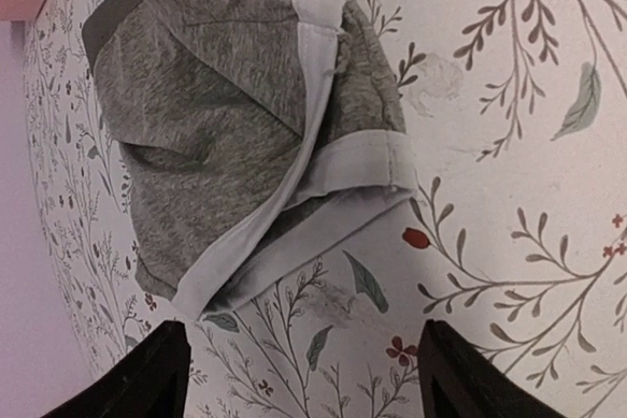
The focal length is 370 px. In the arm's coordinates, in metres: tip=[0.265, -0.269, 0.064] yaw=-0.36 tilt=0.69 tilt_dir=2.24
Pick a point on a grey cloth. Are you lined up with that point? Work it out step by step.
Grey cloth: pixel (217, 48)
Going straight down, the gripper lands at: (388, 270)
Error right in the image ~ -0.069 m
Error up in the image ~ 0.092 m
Image right, in the arm's axes = (cos(yaw), sin(yaw)) = (cos(-0.36), sin(-0.36)) = (0.936, -0.352)
Image up, in the arm's axes = (-sin(yaw), cos(yaw)) = (0.352, 0.936)
Move = error right * image right + error up * image up = -0.069 * (0.936, -0.352) + 0.092 * (0.352, 0.936) = (-0.032, 0.110) m
Target = tip + move = (0.265, -0.269) + (-0.032, 0.110) = (0.233, -0.159) m
Distance to move = sqrt((-0.032)**2 + 0.110**2) = 0.115 m
Lined up (within 0.02 m)? 0.115 >= 0.02, so no
